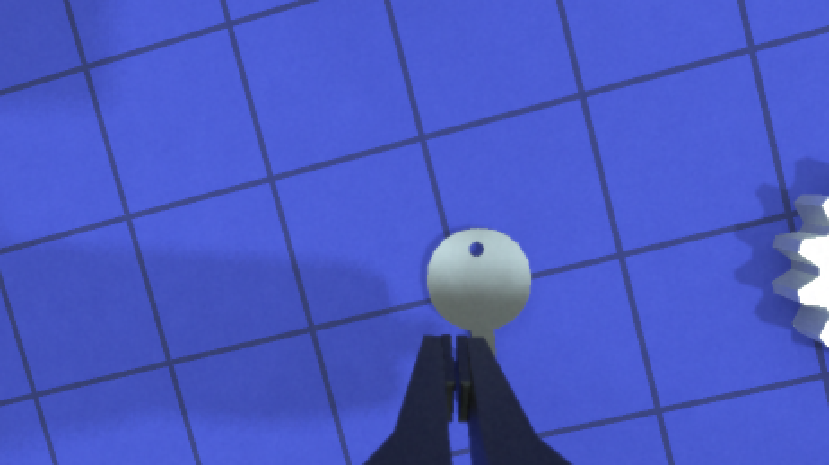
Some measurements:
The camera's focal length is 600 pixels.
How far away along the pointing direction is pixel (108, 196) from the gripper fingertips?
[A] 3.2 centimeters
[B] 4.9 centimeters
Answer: [B]
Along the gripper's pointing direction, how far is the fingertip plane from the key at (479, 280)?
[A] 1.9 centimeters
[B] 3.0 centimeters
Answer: [B]
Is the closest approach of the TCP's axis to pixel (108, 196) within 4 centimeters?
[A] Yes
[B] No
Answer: [B]
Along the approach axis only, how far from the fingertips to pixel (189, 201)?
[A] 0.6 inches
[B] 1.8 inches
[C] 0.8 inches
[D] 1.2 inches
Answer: [B]
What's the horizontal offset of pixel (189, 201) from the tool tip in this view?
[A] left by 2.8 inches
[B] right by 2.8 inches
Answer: [A]
